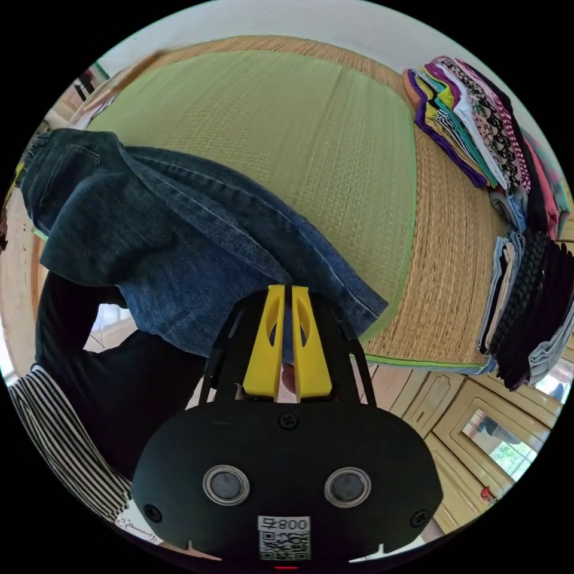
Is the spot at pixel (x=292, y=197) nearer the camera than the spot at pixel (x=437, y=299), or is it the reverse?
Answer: spot at pixel (x=292, y=197)
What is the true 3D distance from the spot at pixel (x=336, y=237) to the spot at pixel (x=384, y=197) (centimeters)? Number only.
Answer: 13.7
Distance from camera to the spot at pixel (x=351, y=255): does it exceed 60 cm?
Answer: Nope
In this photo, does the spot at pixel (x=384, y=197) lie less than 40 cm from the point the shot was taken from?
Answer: Yep
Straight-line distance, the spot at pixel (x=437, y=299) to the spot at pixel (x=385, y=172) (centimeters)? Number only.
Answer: 29.3
